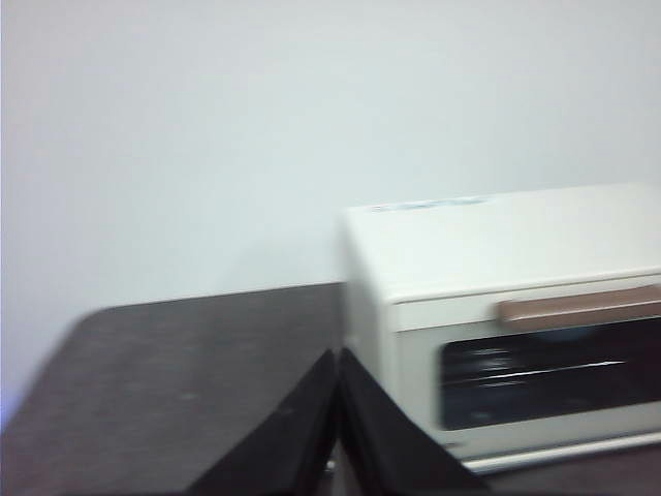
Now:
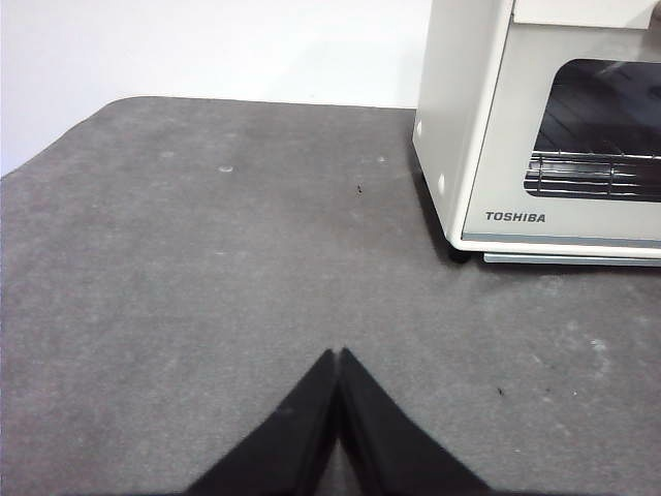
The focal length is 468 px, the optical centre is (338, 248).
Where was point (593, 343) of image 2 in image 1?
out of view
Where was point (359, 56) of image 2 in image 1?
[295, 248]
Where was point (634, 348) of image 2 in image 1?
out of view
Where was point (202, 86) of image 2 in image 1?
[158, 293]
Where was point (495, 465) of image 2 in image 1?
out of view
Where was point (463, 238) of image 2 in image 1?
hidden
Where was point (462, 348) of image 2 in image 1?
out of view
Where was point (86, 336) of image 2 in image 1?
out of view
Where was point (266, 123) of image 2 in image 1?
[220, 324]
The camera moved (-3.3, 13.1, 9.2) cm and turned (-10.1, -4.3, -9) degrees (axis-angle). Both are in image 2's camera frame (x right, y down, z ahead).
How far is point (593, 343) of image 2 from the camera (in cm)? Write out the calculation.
In image 1: out of view, so can't triangulate
Depth by eye ≈ 30.4 cm
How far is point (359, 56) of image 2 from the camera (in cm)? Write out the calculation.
In image 1: (295, 248)
Lens distortion: small
Without the rotation = (295, 248) rotated by (10.1, 4.3, 9) degrees = (337, 161)
Disparity in y = 161 − 56 = 105 px
Pixels from centre = 161 − 248 = -87 px
Depth = (focal length × move down − pixels from centre × move ahead) / disparity = (468 × 13.1 − (-87) × 9.2) / 105 = (6130.8 − (-800.4)) / 105 = 6931.2 / 105 = 66.0 cm
